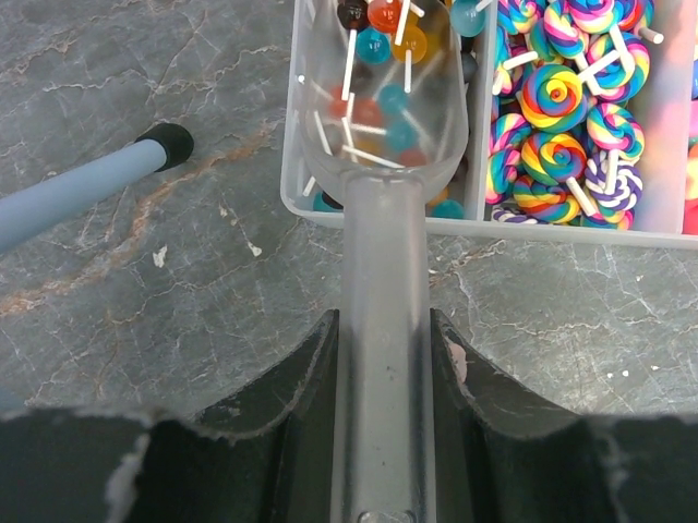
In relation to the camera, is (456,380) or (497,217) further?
(497,217)

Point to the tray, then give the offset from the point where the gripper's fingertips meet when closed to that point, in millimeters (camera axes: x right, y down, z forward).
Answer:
(467, 223), offset (35, -34, 35)

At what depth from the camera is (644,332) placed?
0.679 feet

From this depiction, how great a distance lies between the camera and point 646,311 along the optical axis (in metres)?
0.21

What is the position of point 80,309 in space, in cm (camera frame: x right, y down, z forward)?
(-13.2, 2.4, 24.4)

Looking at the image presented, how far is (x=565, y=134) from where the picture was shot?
0.18 m

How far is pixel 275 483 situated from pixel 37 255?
243mm

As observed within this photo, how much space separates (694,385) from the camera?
0.667ft

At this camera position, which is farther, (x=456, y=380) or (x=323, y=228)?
(x=323, y=228)

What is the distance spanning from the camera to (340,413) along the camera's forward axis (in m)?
0.12

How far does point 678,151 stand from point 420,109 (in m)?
0.10

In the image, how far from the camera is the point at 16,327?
24.8 cm

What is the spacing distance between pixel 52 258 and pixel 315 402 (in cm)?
21.7

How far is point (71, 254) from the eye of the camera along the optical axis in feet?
0.81

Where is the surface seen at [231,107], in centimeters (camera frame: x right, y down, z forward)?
(-5.7, -7.5, 23.6)

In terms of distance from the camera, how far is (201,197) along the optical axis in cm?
23.7

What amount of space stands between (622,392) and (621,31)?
0.16 m

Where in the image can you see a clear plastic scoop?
[385,229]

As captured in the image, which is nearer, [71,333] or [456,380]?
[456,380]
